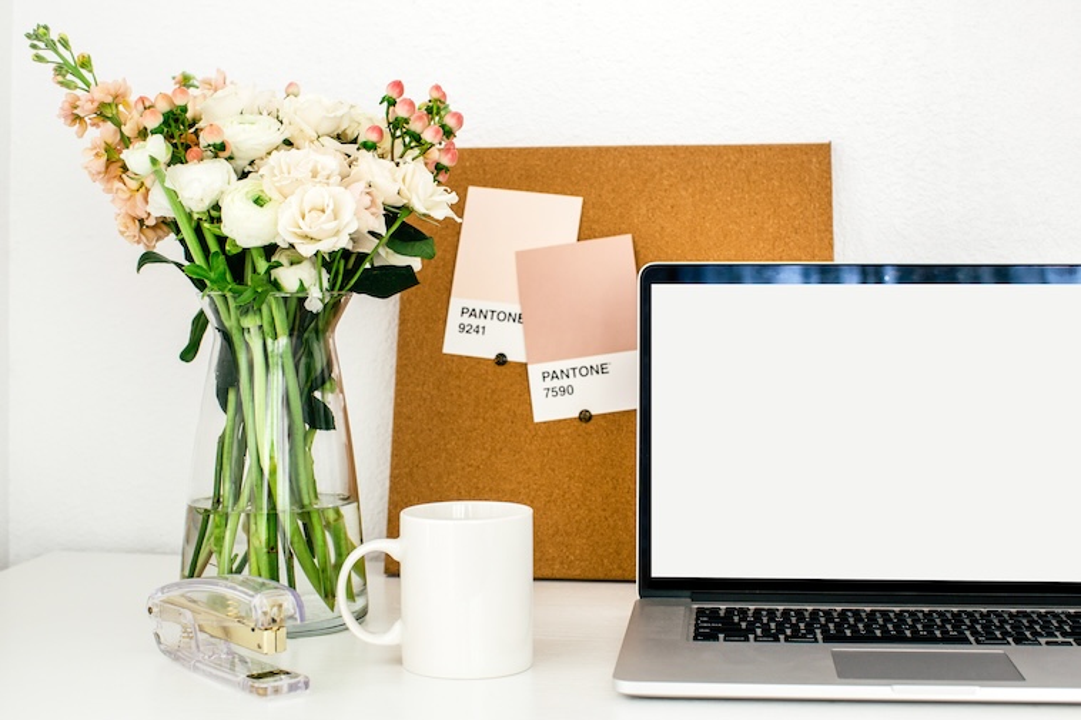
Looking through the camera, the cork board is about 4.5 feet away.
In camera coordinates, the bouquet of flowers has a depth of 3.7 feet.
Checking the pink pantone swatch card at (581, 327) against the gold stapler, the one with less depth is the gold stapler.
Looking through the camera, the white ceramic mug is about 3.5 feet away.
